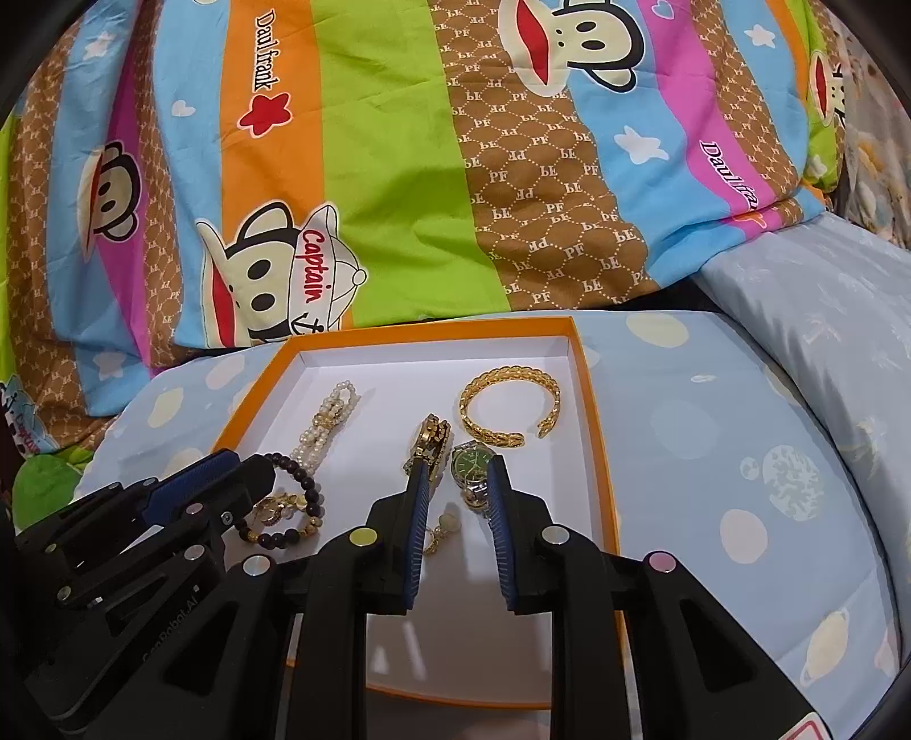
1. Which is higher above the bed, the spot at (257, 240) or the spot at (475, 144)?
The spot at (475, 144)
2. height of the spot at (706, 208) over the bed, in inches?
Roughly 2.9 inches
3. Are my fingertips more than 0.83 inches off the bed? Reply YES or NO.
YES
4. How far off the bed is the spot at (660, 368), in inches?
Roughly 0.0 inches
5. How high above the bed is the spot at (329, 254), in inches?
Roughly 1.8 inches
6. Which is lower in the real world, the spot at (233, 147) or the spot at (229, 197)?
The spot at (229, 197)
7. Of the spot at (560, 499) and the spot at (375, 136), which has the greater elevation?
The spot at (375, 136)
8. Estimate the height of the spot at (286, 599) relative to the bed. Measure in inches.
Roughly 3.0 inches
